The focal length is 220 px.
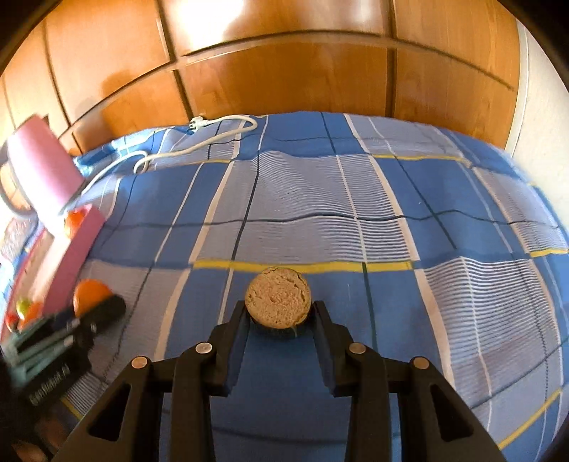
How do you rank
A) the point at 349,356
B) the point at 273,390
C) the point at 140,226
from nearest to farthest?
1. the point at 349,356
2. the point at 273,390
3. the point at 140,226

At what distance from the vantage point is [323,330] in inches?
3.59

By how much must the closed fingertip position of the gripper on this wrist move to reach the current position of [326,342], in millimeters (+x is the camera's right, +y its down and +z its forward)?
(18, 2, -46)

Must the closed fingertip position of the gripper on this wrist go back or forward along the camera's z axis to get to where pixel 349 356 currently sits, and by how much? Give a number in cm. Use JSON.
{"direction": "back", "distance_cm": 5.8}

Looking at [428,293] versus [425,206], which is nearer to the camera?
[428,293]

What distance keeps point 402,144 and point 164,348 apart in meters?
0.341

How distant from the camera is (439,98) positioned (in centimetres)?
26.1

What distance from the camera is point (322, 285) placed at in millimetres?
133

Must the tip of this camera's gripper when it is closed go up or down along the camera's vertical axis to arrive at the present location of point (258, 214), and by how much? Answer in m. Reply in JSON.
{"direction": "up", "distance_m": 0.065}

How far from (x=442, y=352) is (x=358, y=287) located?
2.72 inches

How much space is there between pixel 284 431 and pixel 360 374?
5.5cm

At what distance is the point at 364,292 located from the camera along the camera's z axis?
0.126 meters

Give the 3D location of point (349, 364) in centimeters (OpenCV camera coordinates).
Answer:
(2.6, 4.3, 7.0)

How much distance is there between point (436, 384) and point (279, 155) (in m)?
0.247

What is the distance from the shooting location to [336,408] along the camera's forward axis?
0.273 feet

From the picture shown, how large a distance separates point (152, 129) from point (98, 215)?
0.260 meters

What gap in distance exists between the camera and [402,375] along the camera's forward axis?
0.063 meters

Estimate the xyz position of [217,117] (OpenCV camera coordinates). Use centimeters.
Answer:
(-11.9, -25.0, 35.3)

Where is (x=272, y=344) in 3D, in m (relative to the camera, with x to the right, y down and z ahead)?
(-0.004, 0.053, 0.112)

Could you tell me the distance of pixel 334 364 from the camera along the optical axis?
7.0 centimetres

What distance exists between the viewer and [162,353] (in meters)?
0.113

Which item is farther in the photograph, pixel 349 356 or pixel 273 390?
pixel 273 390

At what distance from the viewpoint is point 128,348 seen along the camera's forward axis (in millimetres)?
115

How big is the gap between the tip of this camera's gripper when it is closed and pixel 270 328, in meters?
0.030

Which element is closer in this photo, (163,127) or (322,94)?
(322,94)

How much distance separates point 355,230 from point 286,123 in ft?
0.749

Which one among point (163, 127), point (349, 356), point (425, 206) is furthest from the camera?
point (163, 127)
